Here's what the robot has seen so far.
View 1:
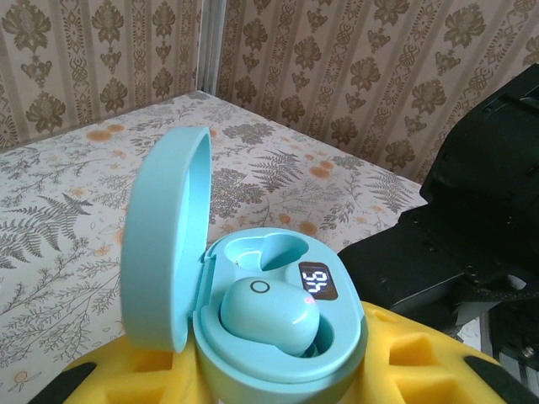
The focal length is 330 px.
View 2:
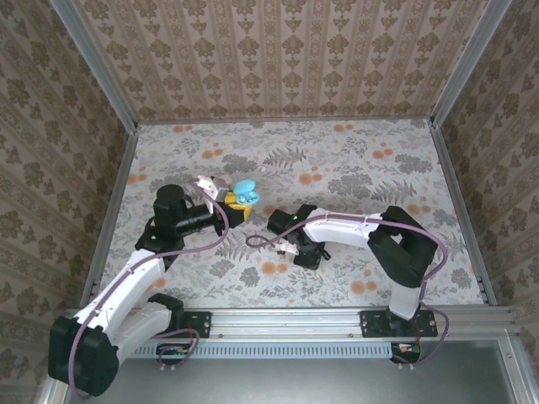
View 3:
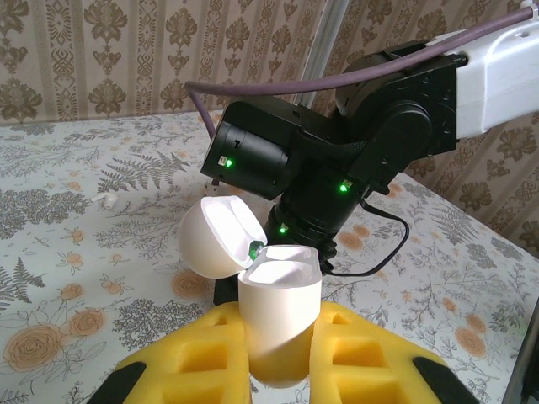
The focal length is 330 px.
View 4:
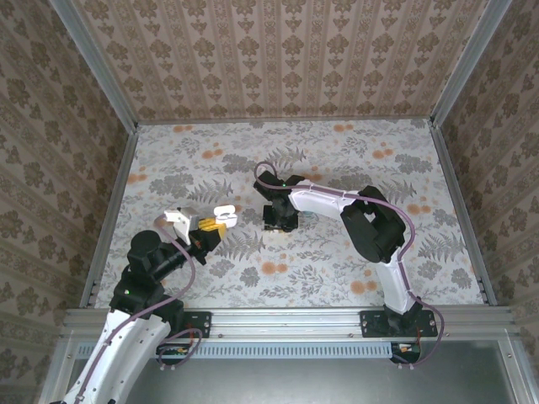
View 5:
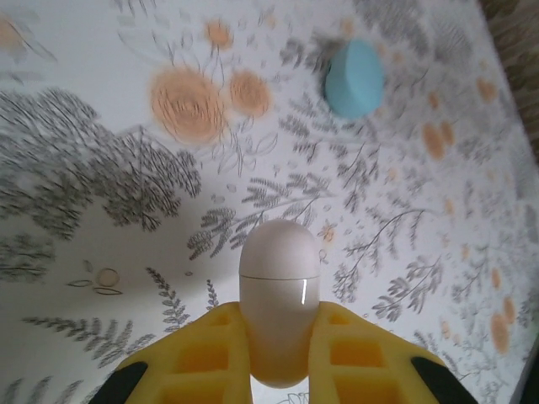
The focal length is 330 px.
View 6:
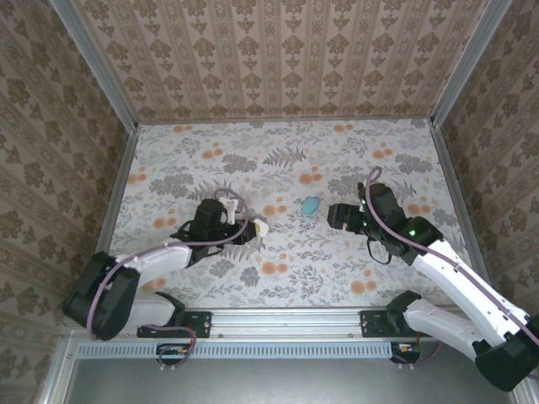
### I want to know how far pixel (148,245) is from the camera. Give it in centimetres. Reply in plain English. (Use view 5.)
The distance from the camera to pixel (148,245) is 14.0cm.

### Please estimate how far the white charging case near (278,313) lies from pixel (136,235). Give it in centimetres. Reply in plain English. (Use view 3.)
The distance from the white charging case near (278,313) to pixel (136,235) is 36.9cm.

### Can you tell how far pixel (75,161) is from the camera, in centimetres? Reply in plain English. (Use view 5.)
In camera coordinates, pixel (75,161) has a depth of 13.0cm.

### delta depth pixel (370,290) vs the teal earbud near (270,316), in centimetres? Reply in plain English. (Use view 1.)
The additional distance from the camera to pixel (370,290), beyond the teal earbud near (270,316), is 7.8cm.

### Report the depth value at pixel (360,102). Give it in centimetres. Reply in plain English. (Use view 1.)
Pixel (360,102) is at a depth of 74.1cm.

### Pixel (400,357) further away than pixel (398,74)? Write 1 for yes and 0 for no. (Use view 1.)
0

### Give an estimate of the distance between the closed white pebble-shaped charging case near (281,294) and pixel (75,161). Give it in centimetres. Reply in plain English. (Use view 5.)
distance from the closed white pebble-shaped charging case near (281,294) to pixel (75,161) is roughly 10.4cm

